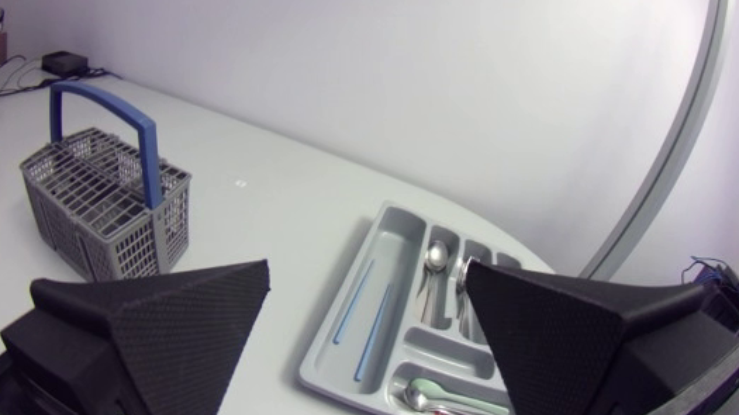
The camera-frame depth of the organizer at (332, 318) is 13.5 in.
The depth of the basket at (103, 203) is 9.8 in.
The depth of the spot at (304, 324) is 14.5 in.
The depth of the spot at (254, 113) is 31.0 in.
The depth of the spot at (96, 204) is 9.2 in.
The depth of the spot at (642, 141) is 24.9 in.
